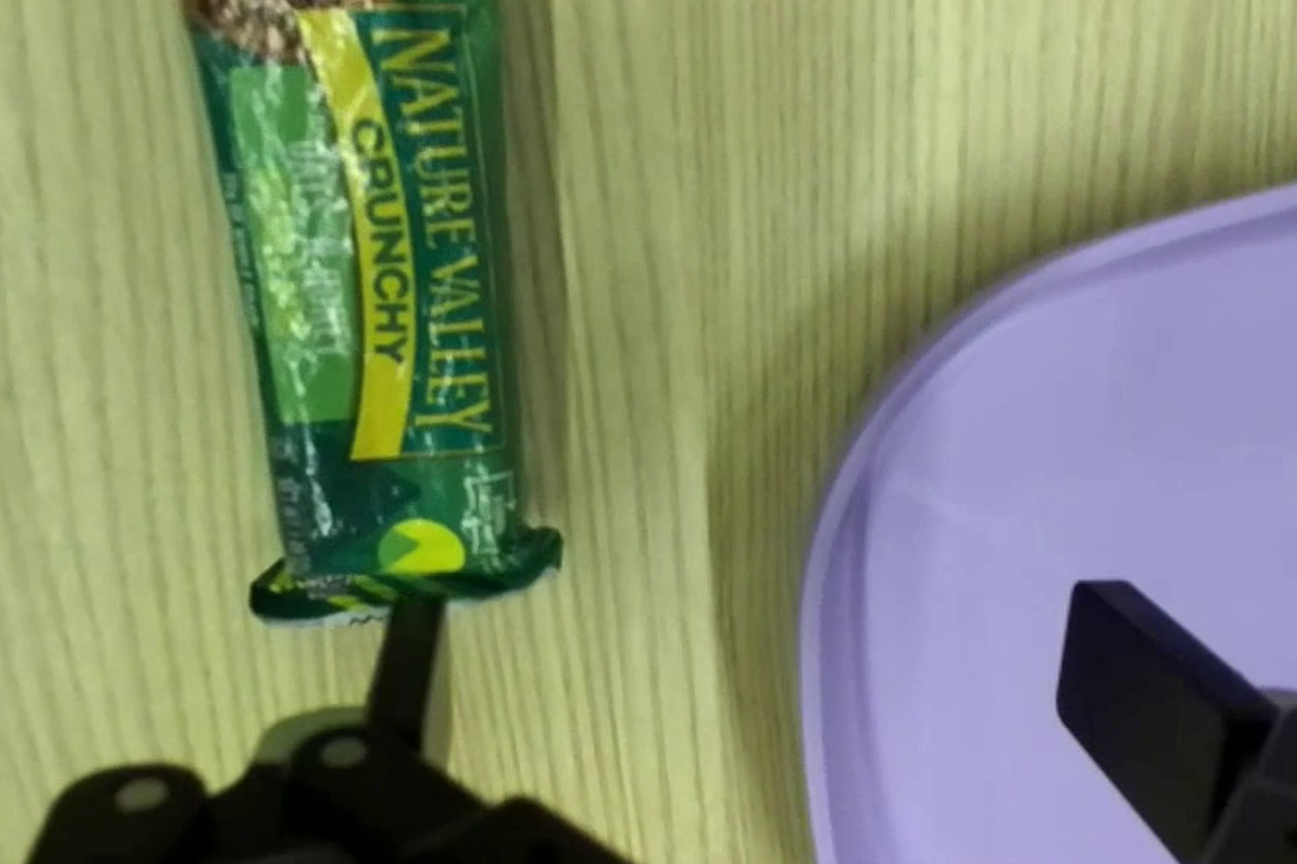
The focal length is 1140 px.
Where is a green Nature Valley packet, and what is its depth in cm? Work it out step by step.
Pixel: (348, 36)
Endpoints: (242, 288), (508, 258)
Apparent size = √((508 − 242)² + (288 − 258)²) = 268 px
Real size ≈ 4.1 cm
Depth = focal length × real size / apparent size = 1140 × 4.1 / 268 = 17.4 cm
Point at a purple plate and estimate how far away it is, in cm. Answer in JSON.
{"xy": [1210, 420], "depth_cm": 20.9}
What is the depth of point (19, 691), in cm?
21.9
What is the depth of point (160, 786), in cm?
10.7
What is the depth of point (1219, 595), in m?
0.221
